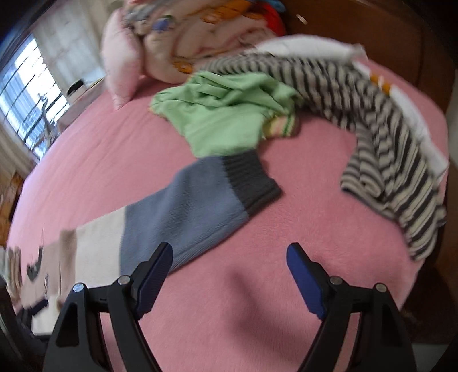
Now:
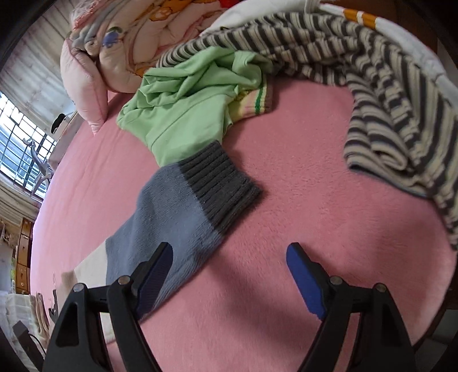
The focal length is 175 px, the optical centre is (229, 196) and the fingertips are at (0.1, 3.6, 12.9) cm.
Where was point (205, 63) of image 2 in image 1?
[254, 84]
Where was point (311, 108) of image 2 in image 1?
[324, 142]
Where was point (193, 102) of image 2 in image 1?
[235, 112]
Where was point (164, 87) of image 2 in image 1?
[213, 91]
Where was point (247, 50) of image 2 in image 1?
[289, 85]
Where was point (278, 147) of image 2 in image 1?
[296, 164]
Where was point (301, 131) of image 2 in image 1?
[314, 157]
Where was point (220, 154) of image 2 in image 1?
[255, 159]
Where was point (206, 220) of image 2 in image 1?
[239, 203]
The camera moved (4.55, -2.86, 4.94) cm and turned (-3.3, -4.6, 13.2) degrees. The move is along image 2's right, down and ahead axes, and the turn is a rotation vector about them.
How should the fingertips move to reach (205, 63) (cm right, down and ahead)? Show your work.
Match in image 1: (254, 84)
Lens distortion: too large to triangulate
Estimated depth ≈ 17.6 cm
Right of the camera ≈ -3.1 cm
Down from the camera ≈ -17.2 cm
Offset = (right, down, depth) − fingertips = (-3.1, -17.2, 17.6) − (0.1, 3.6, 12.9) = (-3.2, -20.8, 4.7) cm
Between the fingers? no
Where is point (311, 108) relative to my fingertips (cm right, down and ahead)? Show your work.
Match in image 1: (324, 142)
Lens distortion: too large to triangulate
Estimated depth ≈ 16.0 cm
Right of the camera ≈ 9.0 cm
Down from the camera ≈ -9.7 cm
Offset = (right, down, depth) − fingertips = (9.0, -9.7, 16.0) − (0.1, 3.6, 12.9) = (8.9, -13.3, 3.1) cm
Between the fingers? no
